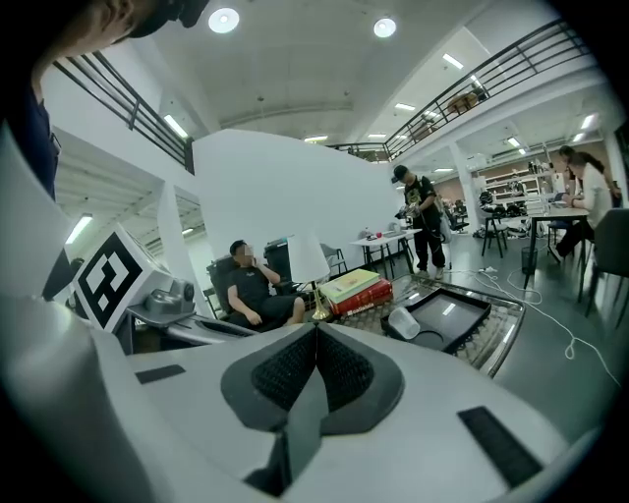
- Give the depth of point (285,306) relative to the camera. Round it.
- 1.1 meters
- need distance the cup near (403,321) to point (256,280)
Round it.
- 1.2 meters
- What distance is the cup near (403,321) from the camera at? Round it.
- 0.4 meters
